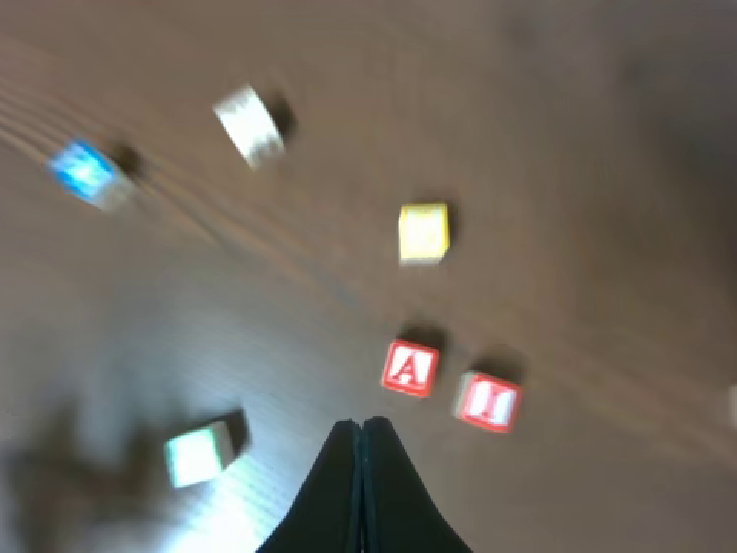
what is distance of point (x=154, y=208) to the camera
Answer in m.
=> Roughly 0.372 meters from the viewpoint.
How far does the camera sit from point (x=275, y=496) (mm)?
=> That's 343 millimeters.
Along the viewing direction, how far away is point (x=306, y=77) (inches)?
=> The depth is 15.0 inches.
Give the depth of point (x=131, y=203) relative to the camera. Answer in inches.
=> Looks like 14.7 inches.
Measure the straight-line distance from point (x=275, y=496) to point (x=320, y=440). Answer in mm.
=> 49 millimeters or so.
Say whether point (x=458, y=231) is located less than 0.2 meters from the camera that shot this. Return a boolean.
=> False
